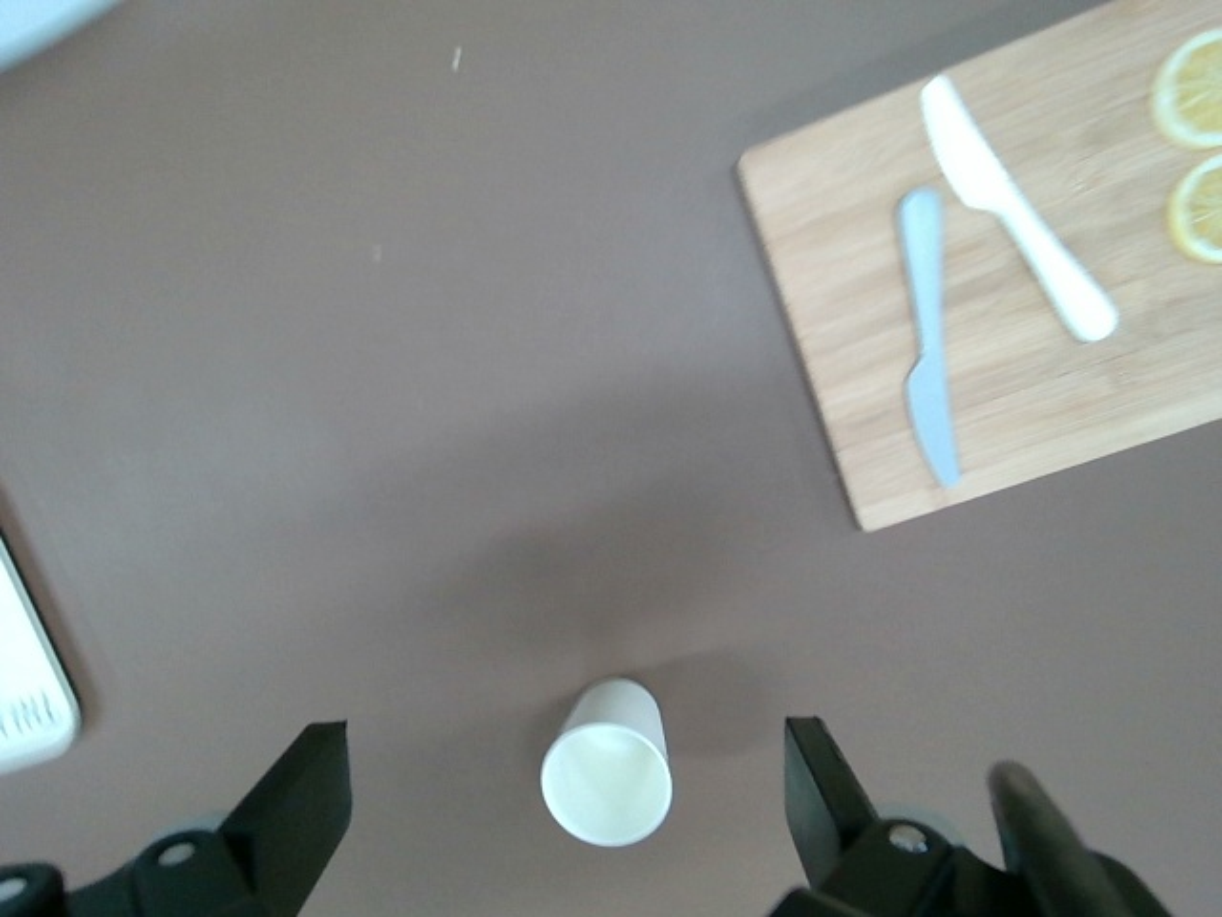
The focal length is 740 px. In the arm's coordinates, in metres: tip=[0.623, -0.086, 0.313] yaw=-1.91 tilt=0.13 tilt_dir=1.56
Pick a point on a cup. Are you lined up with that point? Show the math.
Cup: at (604, 778)
Going straight down, the gripper lands at: (653, 477)
Gap right in the image ≈ -0.026 m
Gap up in the image ≈ -0.175 m
Image right, in the arm's axes = (cos(yaw), sin(yaw)) = (cos(-1.91), sin(-1.91)) = (-0.333, -0.943)
Image up, in the arm's axes = (-sin(yaw), cos(yaw)) = (0.943, -0.333)
Move = gap right * image right + gap up * image up = -0.026 * (-0.333, -0.943) + (-0.175) * (0.943, -0.333) = (-0.156, 0.083) m
New position = tip + move = (0.623, -0.086) + (-0.156, 0.083) = (0.467, -0.003) m
Length of the move = sqrt((-0.156)^2 + 0.083^2) = 0.177 m
Lined up (within 0.02 m)? 0.177 >= 0.02, so no
